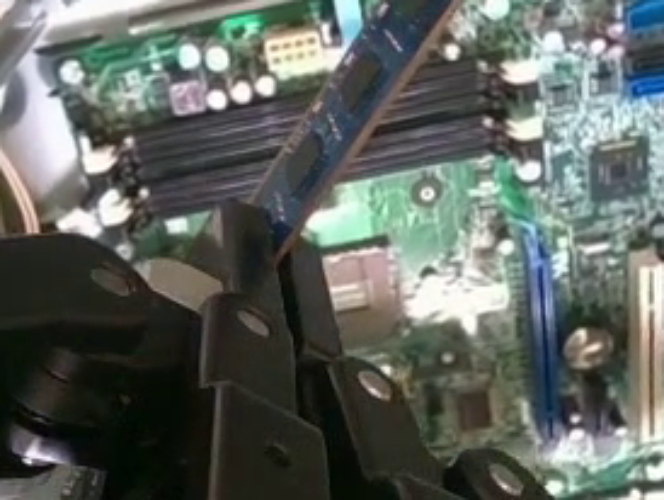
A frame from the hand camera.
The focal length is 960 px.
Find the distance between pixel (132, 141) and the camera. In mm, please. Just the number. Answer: 346
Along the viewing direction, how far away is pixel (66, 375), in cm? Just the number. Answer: 10.3
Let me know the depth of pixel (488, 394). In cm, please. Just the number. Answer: 41.8
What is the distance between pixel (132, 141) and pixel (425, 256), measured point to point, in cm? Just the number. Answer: 12.4
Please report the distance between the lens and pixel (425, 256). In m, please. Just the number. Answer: 0.386
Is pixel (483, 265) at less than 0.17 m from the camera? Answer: No
